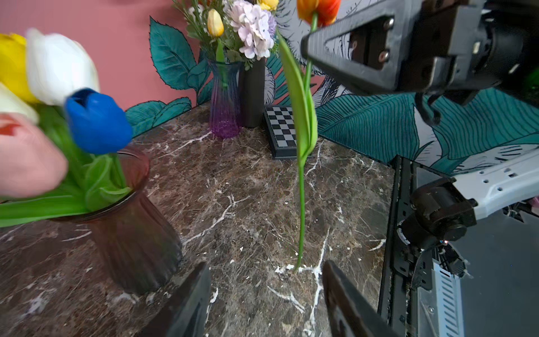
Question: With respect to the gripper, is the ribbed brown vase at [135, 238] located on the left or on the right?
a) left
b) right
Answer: a

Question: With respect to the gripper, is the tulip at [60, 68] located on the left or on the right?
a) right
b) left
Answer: b

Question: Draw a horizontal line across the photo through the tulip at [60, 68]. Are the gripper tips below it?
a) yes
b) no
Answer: a

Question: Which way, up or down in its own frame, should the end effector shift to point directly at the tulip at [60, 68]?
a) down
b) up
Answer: b

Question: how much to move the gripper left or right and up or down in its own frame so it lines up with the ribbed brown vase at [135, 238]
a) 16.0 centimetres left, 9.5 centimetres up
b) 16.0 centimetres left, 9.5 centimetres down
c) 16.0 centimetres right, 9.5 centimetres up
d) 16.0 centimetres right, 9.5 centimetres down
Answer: b

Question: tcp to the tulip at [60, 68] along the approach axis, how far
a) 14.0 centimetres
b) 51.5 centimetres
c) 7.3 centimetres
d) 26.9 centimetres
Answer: c

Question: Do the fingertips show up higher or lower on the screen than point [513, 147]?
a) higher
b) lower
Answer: b

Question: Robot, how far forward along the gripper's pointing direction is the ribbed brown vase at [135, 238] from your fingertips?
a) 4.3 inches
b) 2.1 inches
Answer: a

